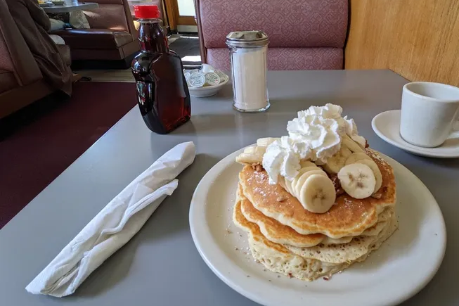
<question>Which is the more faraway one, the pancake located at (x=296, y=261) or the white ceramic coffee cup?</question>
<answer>white ceramic coffee cup</answer>
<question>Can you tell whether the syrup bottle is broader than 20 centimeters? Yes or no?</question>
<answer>No.</answer>
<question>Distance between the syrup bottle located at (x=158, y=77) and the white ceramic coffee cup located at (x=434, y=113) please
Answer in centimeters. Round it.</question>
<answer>38</answer>
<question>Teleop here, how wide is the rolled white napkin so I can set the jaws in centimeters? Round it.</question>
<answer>4</answer>
